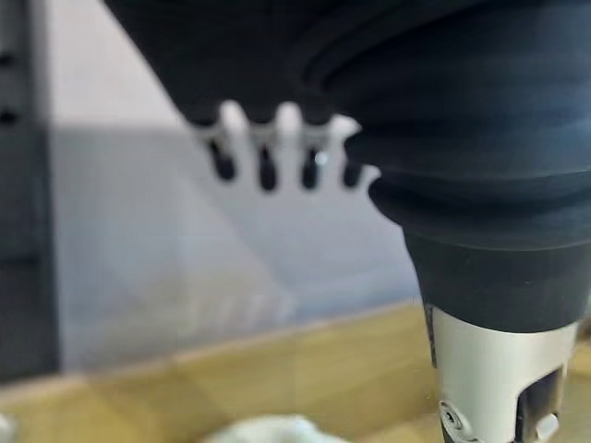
camera to pixel (x=517, y=426) distance pls
Answer in a sentence.
I'd say 10.6 cm.
10 cm — is pixel (x=463, y=210) closer than that to the camera? Yes or no?
Yes.
How far does the camera sit from pixel (x=47, y=281)? Answer in a sentence.
It's 18.5 cm away.
Is pixel (x=230, y=39) set back farther from the camera than pixel (x=508, y=414)? Yes or no?
No.
